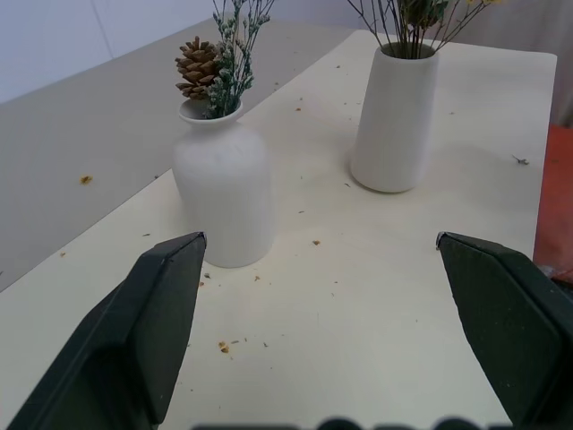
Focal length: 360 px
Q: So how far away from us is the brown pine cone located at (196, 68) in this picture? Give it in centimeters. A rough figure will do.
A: 23
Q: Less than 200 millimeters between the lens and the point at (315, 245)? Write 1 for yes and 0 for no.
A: 0
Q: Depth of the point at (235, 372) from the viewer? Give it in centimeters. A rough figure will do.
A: 25
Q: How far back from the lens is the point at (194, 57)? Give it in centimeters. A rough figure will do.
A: 23
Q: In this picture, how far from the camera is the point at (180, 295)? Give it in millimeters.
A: 81
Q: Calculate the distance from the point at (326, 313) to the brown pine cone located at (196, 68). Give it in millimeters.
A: 202
